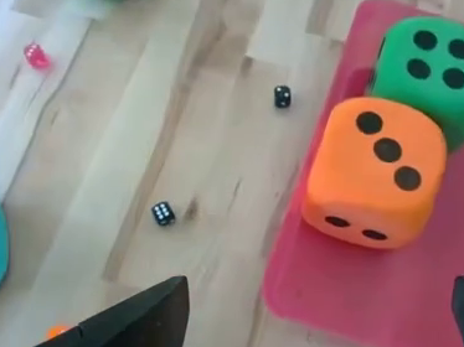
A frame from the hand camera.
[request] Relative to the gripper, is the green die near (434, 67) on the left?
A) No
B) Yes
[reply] A
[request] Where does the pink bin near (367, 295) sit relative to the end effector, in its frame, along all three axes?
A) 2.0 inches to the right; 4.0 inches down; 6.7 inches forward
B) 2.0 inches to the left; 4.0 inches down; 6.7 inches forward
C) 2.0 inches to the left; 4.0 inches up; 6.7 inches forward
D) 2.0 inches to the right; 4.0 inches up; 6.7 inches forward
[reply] A
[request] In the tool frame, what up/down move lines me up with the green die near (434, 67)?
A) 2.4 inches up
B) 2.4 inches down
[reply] A
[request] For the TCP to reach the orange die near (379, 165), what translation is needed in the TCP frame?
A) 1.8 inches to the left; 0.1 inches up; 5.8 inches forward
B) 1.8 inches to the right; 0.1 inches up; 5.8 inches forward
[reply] B
